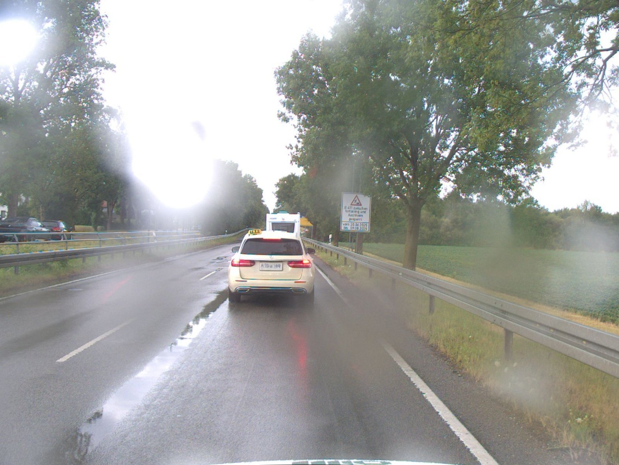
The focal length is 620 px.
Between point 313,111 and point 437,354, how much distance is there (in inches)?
787

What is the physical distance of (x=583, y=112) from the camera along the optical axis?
15.1 m

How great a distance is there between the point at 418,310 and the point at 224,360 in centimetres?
498

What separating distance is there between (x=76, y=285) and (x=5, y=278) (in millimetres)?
1827

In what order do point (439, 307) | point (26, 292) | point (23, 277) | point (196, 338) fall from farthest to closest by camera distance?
1. point (23, 277)
2. point (26, 292)
3. point (439, 307)
4. point (196, 338)

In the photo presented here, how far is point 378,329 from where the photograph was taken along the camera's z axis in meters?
9.88

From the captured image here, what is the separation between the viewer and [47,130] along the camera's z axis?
59326 mm

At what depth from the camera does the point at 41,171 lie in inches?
2206

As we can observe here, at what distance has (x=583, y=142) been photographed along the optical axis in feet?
49.8

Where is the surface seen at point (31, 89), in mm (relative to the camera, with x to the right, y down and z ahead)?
(-24670, -12034, 55234)

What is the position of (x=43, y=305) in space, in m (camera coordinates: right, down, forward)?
(-5.29, 1.39, 12.46)

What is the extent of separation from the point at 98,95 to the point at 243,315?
51981 millimetres

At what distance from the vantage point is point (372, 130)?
76.8ft

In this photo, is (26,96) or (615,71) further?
(26,96)

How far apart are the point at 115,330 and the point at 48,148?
4857 centimetres

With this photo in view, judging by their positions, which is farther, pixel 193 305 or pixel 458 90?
pixel 458 90

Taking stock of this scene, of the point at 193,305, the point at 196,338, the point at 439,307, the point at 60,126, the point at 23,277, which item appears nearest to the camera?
the point at 196,338

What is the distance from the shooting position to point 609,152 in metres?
14.5

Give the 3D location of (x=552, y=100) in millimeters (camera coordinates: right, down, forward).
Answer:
(5202, -2678, 13353)

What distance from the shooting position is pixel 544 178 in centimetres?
2814

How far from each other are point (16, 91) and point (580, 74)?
55094 millimetres

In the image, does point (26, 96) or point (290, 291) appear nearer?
point (290, 291)

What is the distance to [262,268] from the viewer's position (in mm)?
12413
